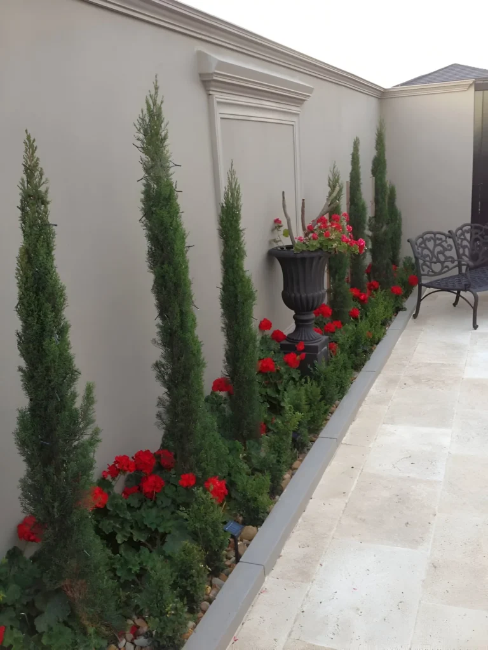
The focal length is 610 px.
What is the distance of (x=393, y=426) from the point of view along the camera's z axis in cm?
480

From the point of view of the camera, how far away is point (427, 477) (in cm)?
400

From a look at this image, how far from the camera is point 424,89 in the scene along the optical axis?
9734mm

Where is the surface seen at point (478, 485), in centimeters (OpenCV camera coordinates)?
(147, 101, 386)

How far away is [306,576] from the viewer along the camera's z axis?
3.09 meters

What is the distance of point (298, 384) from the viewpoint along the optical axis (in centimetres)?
505

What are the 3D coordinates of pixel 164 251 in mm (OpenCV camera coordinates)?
(-425, -391, 3277)

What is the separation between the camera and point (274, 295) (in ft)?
20.3

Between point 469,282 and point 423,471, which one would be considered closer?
point 423,471

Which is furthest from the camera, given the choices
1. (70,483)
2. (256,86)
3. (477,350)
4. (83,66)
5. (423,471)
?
(477,350)

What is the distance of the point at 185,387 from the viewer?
3424 mm

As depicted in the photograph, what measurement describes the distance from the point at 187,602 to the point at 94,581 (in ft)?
1.73

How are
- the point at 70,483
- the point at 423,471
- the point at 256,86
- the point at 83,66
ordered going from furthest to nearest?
the point at 256,86 > the point at 423,471 > the point at 83,66 > the point at 70,483

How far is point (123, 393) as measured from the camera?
3.72 m

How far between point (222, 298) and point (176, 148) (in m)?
1.08

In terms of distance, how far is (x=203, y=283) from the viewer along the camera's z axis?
4.67 meters

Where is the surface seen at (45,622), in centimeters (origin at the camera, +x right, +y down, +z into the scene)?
(-80, 120, 248)

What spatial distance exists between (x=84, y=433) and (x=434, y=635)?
1.71 m

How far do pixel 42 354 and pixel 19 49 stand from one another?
1482mm

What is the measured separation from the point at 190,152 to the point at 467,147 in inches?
267

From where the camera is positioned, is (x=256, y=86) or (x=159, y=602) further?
(x=256, y=86)

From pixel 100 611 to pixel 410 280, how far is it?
7.20 meters

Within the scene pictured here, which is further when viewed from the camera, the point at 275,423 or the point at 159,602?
the point at 275,423
